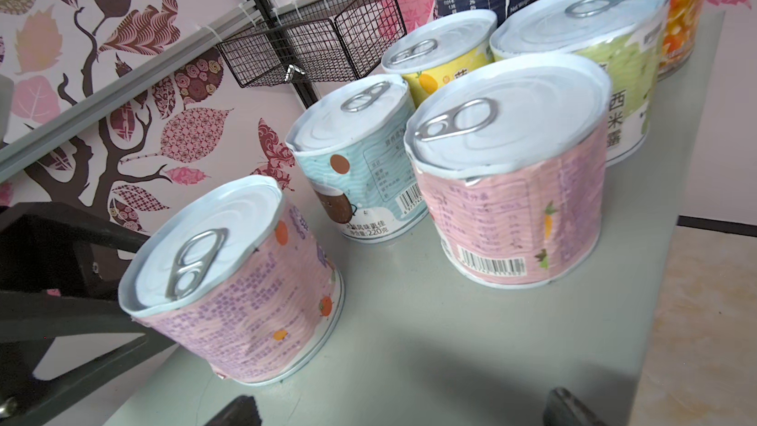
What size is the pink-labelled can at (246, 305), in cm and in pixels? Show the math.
Physical size ≈ 9.3 cm
Opposite edges: (175, 214), (296, 369)
Size in pixels = sqrt((296 - 175)^2 + (369 - 214)^2) = 197 px
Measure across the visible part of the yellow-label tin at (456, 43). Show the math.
Physical size ≈ 6.2 cm
Opposite edges: (402, 76), (496, 20)
Size in pixels = sqrt((496 - 402)^2 + (76 - 20)^2) = 109 px
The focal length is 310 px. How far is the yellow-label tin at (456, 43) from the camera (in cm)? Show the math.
Depth = focal length * physical size / size in pixels = 310 * 6.2 / 109 = 17.6 cm
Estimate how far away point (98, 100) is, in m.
0.514
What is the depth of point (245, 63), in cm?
67.9
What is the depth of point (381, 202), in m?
0.168
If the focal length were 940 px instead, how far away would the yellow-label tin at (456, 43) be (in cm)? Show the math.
Depth = focal length * physical size / size in pixels = 940 * 6.2 / 109 = 53.5 cm
